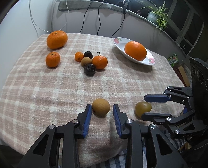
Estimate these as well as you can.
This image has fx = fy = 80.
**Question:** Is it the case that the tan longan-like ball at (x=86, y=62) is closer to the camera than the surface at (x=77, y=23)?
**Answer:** Yes

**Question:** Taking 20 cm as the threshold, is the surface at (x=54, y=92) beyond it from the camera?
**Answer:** No

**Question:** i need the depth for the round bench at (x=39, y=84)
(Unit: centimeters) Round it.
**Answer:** 13 cm

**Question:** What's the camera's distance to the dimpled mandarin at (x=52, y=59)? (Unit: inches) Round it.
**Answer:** 6 in

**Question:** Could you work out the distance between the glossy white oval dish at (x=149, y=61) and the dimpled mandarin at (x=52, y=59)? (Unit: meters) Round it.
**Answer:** 0.32 m

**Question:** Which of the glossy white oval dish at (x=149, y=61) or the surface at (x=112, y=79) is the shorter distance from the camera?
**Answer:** The surface at (x=112, y=79)

